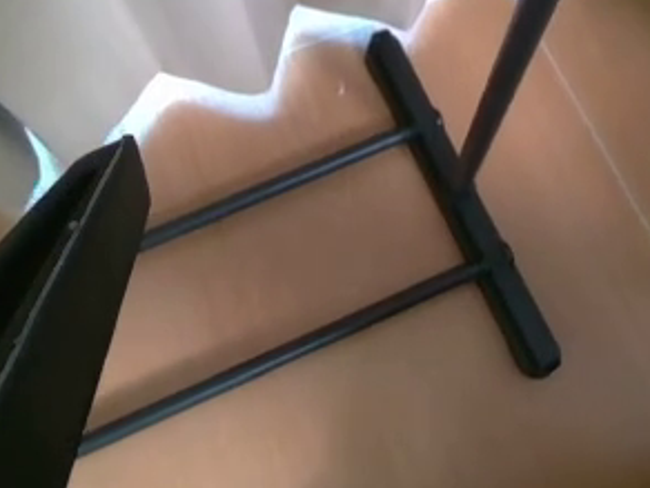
Input: Determine the distance from the surface at (21,201) to the surface at (183,266). Give it in inches. Just the number.
Output: 6.9
Input: Estimate depth: the surface at (183,23). Give it in inches. Just the number.
Output: 26.1
Input: Where along the depth axis is the surface at (188,197), counting from the camera in inches? Just the number.
Output: 31.5
Input: Which is the far one, the surface at (32,79) or the surface at (481,239)?
Output: surface at (481,239)
Input: How far off is the surface at (183,23) from the surface at (591,7) in inches? Just the number.
Output: 19.5
Input: What's the distance from my viewpoint to the surface at (591,7) in inches? Just the number.
Output: 33.4
